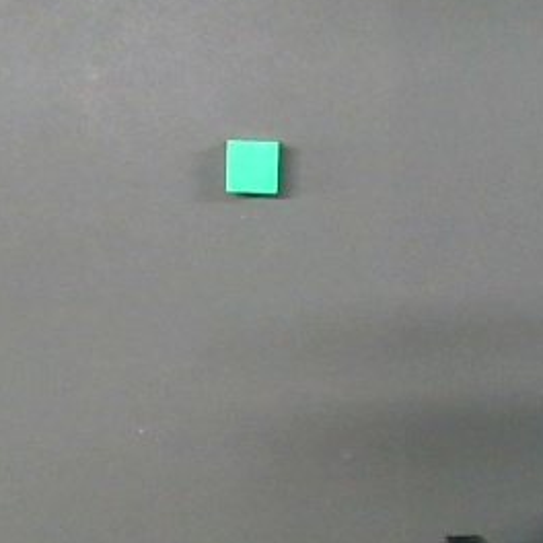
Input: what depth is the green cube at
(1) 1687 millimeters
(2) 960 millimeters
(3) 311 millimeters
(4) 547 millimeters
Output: 4
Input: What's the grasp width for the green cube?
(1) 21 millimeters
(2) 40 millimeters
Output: 2
